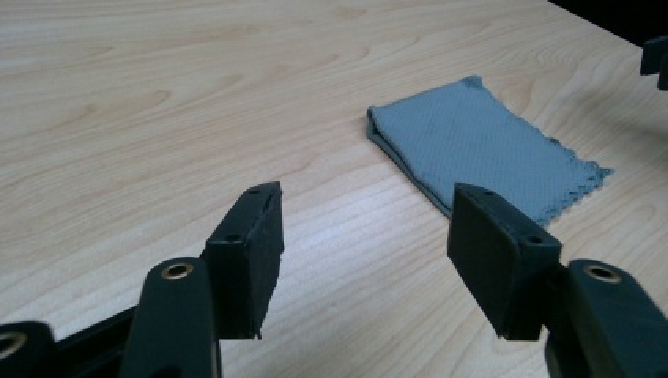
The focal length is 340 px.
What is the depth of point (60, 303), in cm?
13.1
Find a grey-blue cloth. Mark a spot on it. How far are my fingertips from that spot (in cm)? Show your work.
Where the fingertips would meet: pixel (363, 212), depth ≈ 11.4 cm
Grey-blue cloth: pixel (448, 133), depth ≈ 23.9 cm
Ahead = object depth − fingertip depth = 23.9 − 11.4 = 12.5 cm
Right of the fingertips ≈ 7.0 cm
Down from the fingertips ≈ -4.7 cm
Total distance = √(ahead² + right² + down²) = √(12.5² + 7.0² + (-4.7)²) = 15.1 cm
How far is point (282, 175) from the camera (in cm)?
19.0
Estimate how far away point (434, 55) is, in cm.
30.9
